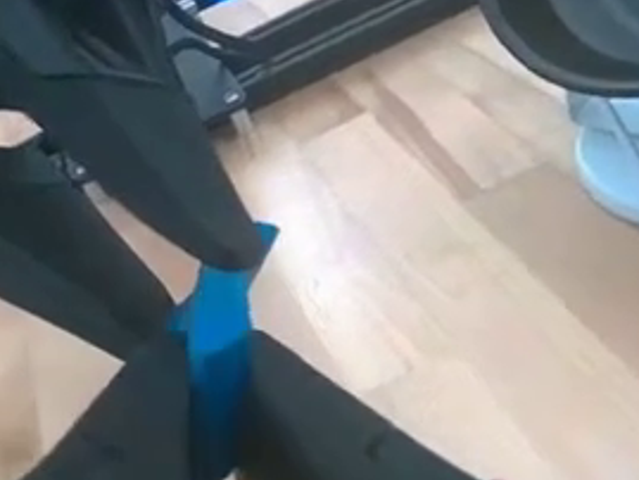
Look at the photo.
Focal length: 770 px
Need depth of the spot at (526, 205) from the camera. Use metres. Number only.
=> 0.390
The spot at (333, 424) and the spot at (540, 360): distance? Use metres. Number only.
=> 0.265
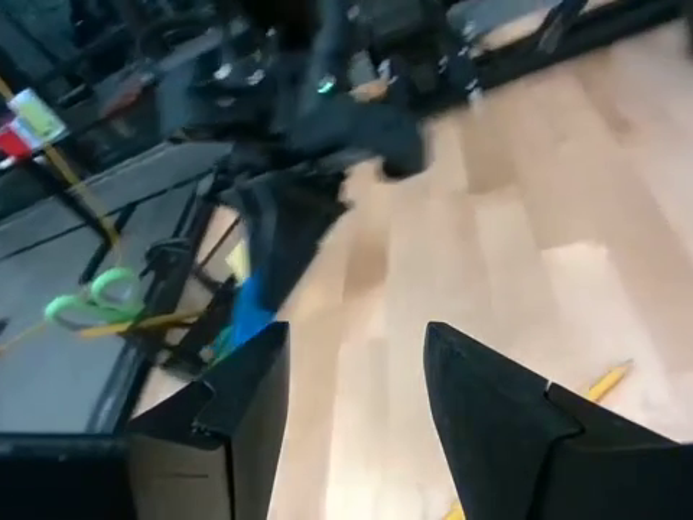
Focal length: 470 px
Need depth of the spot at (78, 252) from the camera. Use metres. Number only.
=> 3.025
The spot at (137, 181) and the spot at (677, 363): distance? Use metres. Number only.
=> 3.634
